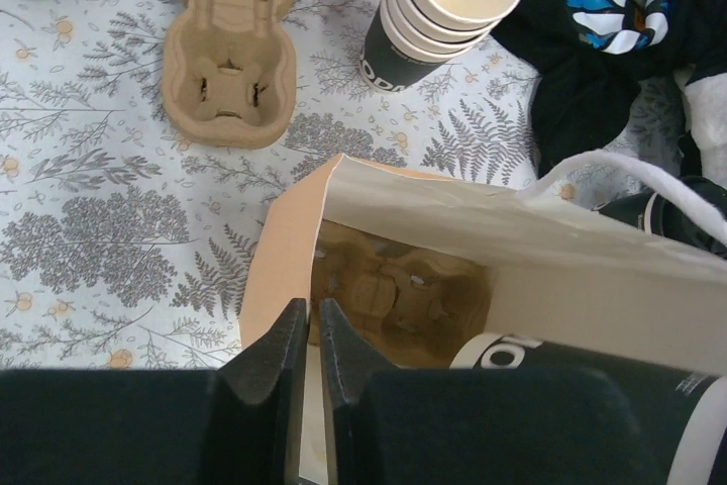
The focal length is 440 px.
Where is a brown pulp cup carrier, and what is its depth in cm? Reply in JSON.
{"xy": [228, 81], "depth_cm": 38.5}
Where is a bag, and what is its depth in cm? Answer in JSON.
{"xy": [606, 288], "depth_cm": 26.2}
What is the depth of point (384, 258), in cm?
37.7
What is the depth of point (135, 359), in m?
0.38
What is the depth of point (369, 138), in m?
0.45
